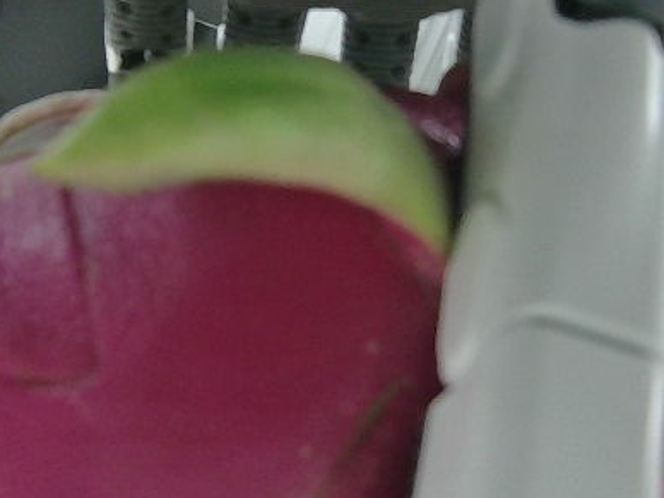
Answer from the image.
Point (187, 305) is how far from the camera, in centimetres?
8.0
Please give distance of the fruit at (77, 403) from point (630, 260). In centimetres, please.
5.5
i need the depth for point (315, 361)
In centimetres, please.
8.1
